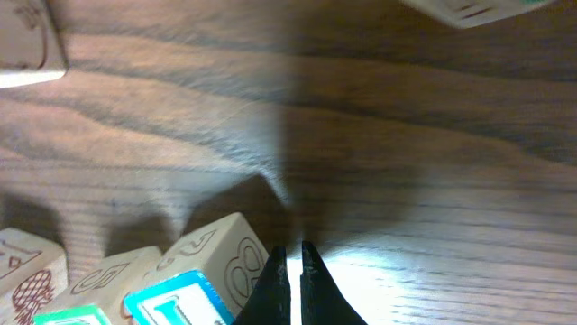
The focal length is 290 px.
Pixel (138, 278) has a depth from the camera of 3.9 inches.
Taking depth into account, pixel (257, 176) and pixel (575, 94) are 3.4 inches apart.
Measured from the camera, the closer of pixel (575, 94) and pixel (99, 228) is pixel (575, 94).
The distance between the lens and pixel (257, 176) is 3.7 inches.
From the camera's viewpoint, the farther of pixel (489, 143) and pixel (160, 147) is pixel (160, 147).
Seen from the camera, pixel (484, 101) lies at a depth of 2.9 inches.
